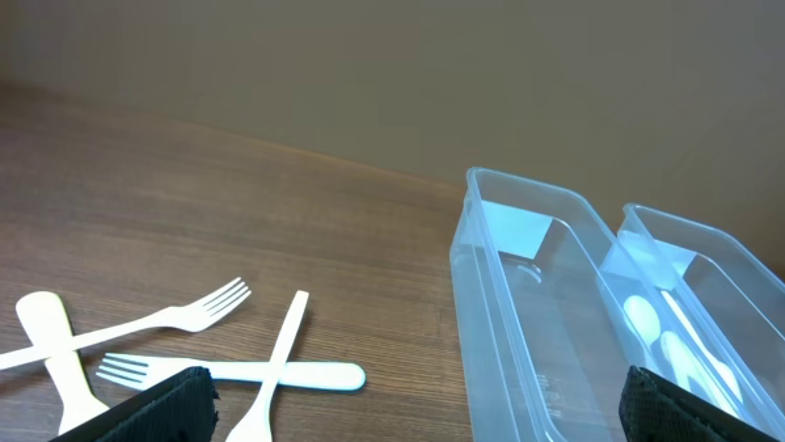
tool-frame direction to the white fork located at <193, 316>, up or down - down
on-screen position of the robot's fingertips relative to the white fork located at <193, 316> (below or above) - below
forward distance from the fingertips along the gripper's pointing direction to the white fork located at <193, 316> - 175 millimeters
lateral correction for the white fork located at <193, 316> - left
